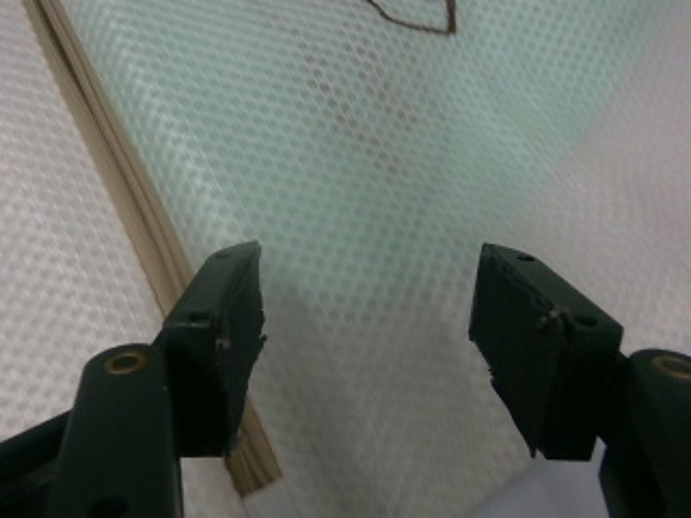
The zipper strip near (132, 216) and the surface at (607, 292) are 5.6 in apart.
From the lens, the zipper strip near (132, 216) is about 5.4 in away.
Measured from the camera, the surface at (383, 337) is 5.2 in away.
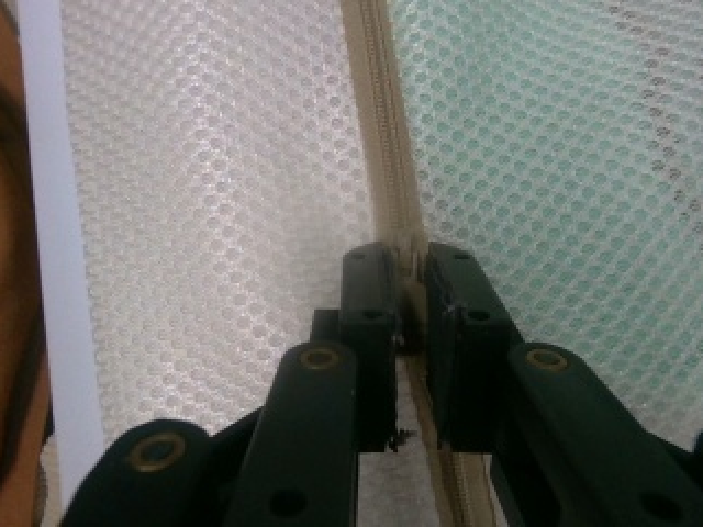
The surface at (633, 321) and the zipper tape near (383, 132) are 2.8 in apart.
From the lens, the zipper tape near (383, 132) is about 4.4 in away.
Measured from the camera, the surface at (304, 192) is 4.7 in away.
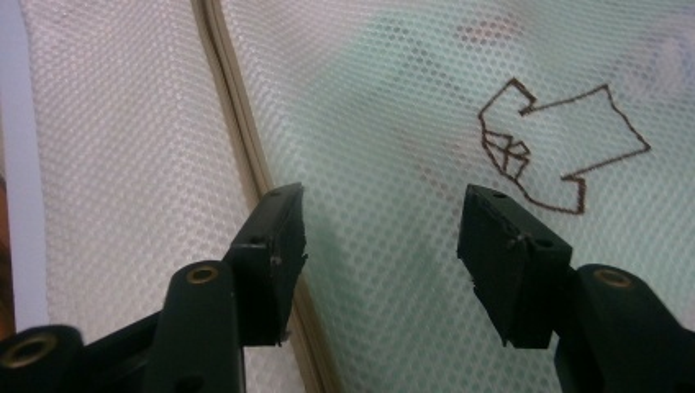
The smooth tan zip strip near (238, 140) and the surface at (613, 90) are 6.5 in apart.
From the lens, the bag near (394, 99) is about 6.2 in away.
Measured from the camera, the smooth tan zip strip near (238, 140) is 6.0 in away.
